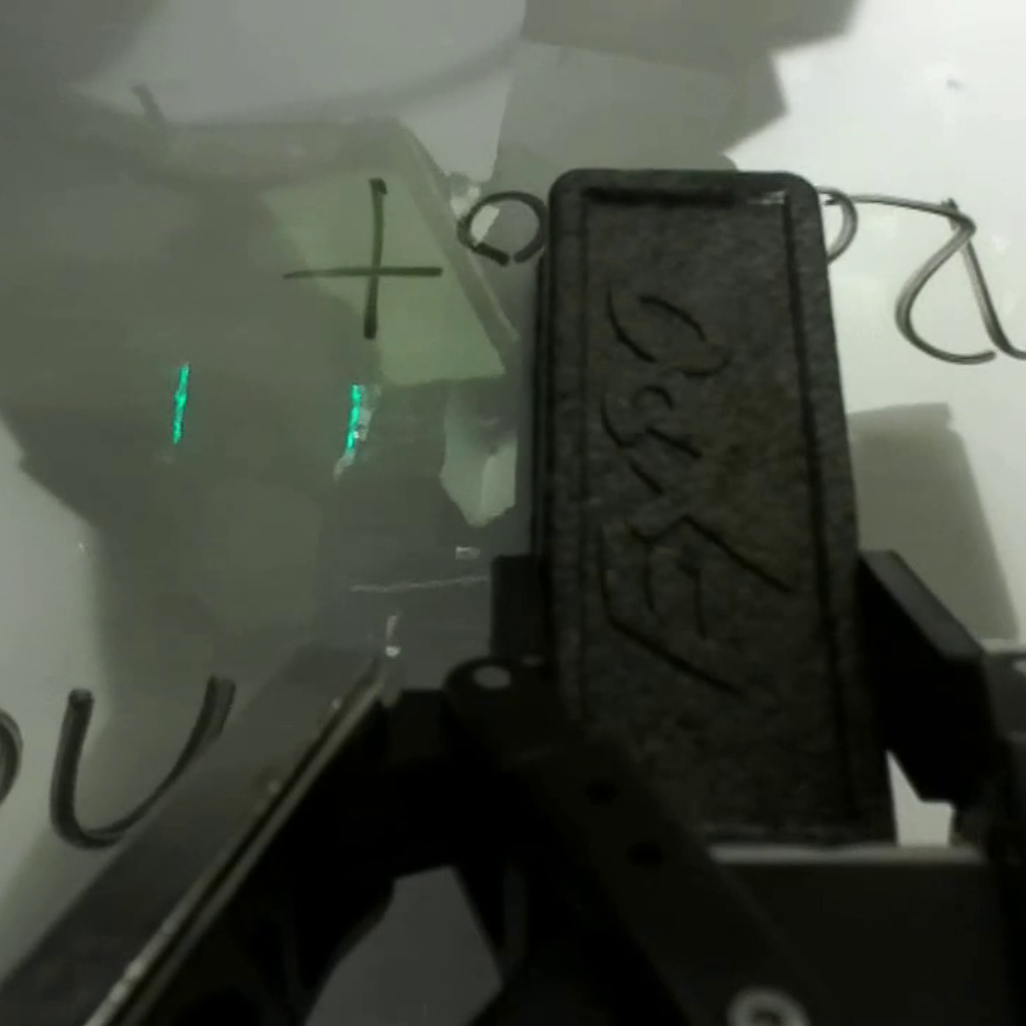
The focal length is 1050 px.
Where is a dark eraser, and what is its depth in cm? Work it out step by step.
Position in the image: (696, 503)
Endpoints: (534, 528), (852, 490)
Size in the image = √((852 − 534)² + (528 − 490)²) = 320 px
Actual size ≈ 4.8 cm
Depth = focal length × actual size / size in the image = 1050 × 4.8 / 320 = 15.8 cm
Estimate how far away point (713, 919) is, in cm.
7.6
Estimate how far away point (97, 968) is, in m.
0.080
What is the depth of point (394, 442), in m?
0.206
